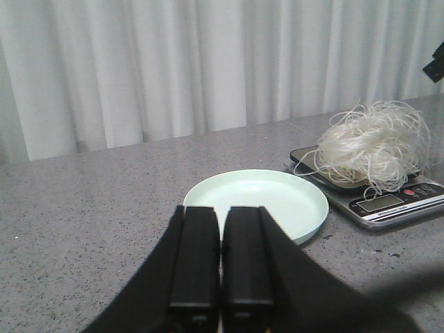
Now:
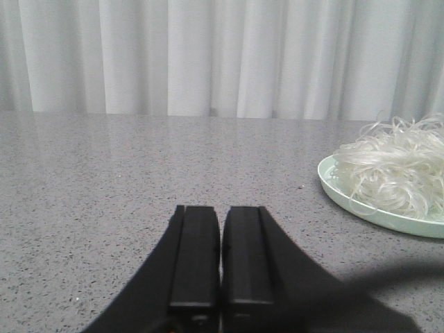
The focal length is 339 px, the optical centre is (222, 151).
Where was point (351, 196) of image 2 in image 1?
hidden
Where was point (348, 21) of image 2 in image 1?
[195, 42]
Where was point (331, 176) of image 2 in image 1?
hidden
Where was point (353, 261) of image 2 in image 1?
hidden
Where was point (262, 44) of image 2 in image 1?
[118, 75]
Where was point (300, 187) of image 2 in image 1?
hidden
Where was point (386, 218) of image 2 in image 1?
hidden
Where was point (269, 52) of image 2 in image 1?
[126, 81]
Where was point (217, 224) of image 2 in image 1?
on the gripper
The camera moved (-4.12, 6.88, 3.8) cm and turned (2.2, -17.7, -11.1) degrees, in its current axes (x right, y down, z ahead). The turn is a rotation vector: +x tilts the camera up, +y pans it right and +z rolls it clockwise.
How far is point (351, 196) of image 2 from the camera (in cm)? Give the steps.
Match in image 1: hidden, so can't triangulate
Depth ≈ 32.4 cm
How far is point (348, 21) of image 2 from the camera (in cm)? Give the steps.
Match in image 1: (195, 42)
Lens distortion: small
With the camera's turn undone = (195, 42) rotated by (-2.2, 17.7, 11.1) degrees = (321, 60)
Disparity in y = 60 - 21 = 39 px
Pixels from centre = 60 - 151 = -91 px
Depth = (focal length · move down - pixels from centre · move ahead) / disparity = (339 · 6.88 - (-91) · 3.8) / 39 = (2332.32 - (-345.8)) / 39 = 2678.12 / 39 = 68.7 cm
